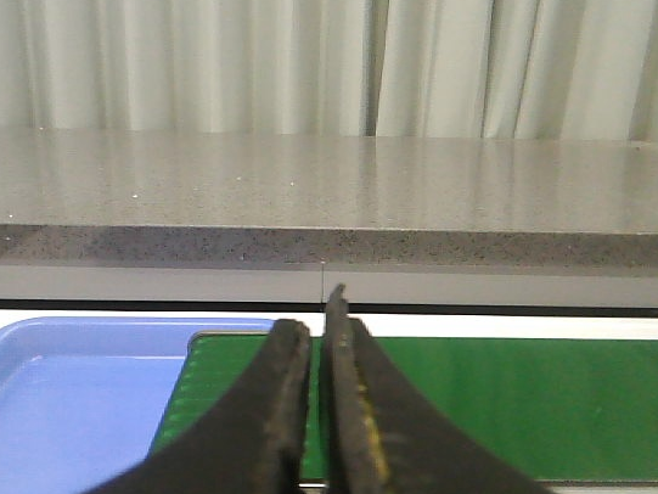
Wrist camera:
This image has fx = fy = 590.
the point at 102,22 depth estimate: 1.094 m.
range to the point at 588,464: 0.324 m.
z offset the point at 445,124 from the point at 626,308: 0.531 m.
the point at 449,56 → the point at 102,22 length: 0.656 m.
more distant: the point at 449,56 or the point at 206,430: The point at 449,56.
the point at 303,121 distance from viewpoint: 1.173 m.
